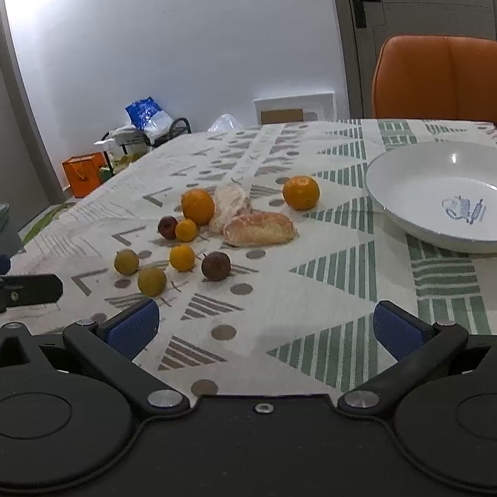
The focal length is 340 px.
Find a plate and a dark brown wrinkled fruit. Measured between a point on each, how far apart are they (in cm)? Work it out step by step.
Plate: pixel (465, 197), depth ≈ 31.9 cm
Dark brown wrinkled fruit: pixel (215, 264), depth ≈ 28.5 cm
Gap across the image ≈ 26.9 cm
Depth gap = 31.9 - 28.5 = 3.4 cm
Straight-line distance = sqrt(gap across the image^2 + depth gap^2) = sqrt(26.9^2 + 3.4^2) = 27.1 cm
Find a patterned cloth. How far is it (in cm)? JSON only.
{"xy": [288, 325], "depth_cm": 23.4}
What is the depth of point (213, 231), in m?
0.355
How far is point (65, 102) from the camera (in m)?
2.243
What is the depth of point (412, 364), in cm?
6.7
